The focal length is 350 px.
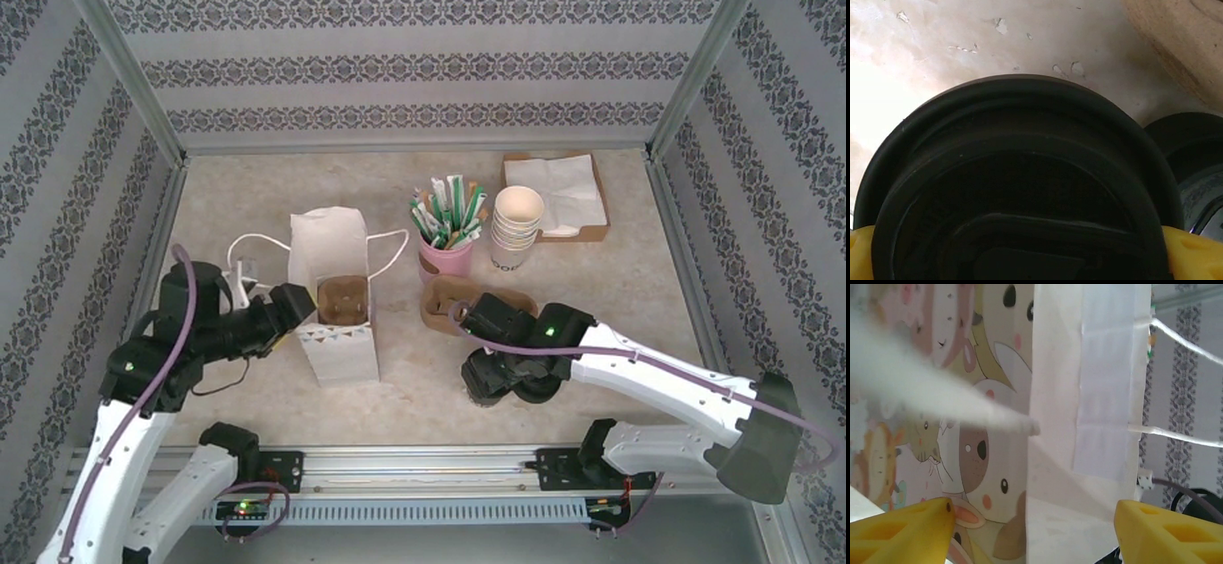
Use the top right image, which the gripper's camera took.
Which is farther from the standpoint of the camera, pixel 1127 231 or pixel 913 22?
pixel 913 22

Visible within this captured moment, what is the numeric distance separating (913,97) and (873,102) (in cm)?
2.4

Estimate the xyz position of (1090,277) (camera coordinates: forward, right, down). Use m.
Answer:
(0.084, 0.012, 0.032)

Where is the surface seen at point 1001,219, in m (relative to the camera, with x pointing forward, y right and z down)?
(0.079, -0.008, 0.018)

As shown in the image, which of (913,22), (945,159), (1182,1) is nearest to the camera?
(945,159)

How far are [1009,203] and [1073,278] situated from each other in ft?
0.076

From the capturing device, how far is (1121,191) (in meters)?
0.078

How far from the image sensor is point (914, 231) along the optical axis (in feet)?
0.259

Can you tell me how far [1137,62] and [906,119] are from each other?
5.66 inches

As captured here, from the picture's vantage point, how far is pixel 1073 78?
7.73 inches

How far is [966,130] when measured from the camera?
79mm

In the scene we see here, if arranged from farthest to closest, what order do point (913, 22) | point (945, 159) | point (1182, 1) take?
point (913, 22) > point (1182, 1) > point (945, 159)

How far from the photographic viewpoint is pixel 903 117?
0.200 m

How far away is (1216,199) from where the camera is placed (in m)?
0.164

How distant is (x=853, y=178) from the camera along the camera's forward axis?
0.209 meters

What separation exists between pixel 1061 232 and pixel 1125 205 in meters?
0.015

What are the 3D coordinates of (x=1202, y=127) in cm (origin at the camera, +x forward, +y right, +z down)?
(17.6, 8.1, -0.6)

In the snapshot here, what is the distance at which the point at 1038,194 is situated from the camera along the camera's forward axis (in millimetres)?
80

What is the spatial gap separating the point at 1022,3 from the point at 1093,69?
0.053 meters

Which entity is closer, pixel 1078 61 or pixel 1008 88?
pixel 1008 88

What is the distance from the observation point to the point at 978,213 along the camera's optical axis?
81 millimetres

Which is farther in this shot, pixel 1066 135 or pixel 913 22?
pixel 913 22

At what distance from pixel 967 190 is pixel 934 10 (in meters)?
0.141
